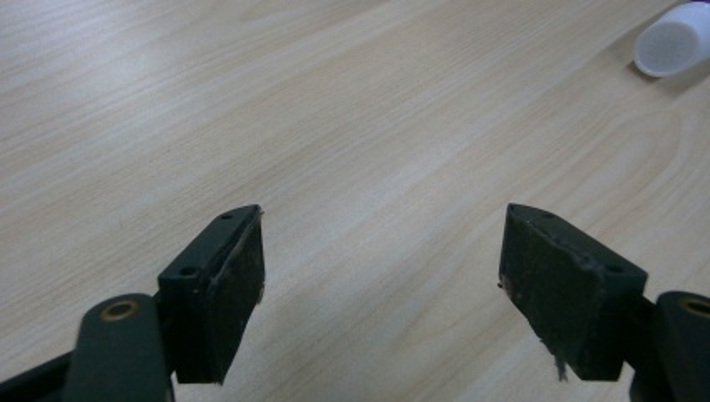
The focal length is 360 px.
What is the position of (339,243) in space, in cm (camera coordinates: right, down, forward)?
(-0.6, 1.6, 13.6)

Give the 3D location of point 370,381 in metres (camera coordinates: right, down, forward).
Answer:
(0.005, 0.057, 0.114)

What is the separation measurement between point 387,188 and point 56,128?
0.476 feet

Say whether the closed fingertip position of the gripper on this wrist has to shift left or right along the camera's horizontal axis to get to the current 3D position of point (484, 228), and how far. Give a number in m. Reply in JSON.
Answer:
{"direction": "right", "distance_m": 0.041}

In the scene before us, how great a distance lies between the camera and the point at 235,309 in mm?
76

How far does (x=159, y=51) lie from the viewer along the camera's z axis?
0.182m

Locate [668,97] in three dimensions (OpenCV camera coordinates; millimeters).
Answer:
(159, -52, 182)

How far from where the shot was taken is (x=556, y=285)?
0.075 metres

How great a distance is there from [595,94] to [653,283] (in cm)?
9.7

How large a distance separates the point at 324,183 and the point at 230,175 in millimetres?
39

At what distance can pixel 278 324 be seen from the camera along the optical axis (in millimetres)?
121

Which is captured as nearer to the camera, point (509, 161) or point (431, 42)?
point (509, 161)

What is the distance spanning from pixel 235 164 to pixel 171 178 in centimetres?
2.6

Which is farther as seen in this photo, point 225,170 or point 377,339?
point 225,170

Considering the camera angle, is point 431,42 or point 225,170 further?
point 431,42

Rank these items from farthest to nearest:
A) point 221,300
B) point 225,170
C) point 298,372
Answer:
point 225,170
point 298,372
point 221,300

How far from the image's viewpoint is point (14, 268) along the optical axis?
0.126 m

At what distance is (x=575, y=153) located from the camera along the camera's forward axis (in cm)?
16.2

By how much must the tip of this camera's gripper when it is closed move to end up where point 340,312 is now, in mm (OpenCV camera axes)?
(-14, 31, 11)

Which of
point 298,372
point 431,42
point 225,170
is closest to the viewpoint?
point 298,372

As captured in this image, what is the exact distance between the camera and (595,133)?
0.554 ft

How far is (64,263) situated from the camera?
12.7 centimetres

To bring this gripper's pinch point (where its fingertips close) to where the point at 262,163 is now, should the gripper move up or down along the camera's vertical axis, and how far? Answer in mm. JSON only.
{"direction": "up", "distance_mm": 23}

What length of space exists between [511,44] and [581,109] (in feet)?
0.171

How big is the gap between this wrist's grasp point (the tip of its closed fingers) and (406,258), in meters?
0.027

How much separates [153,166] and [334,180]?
0.075m

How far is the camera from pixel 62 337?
0.381 ft
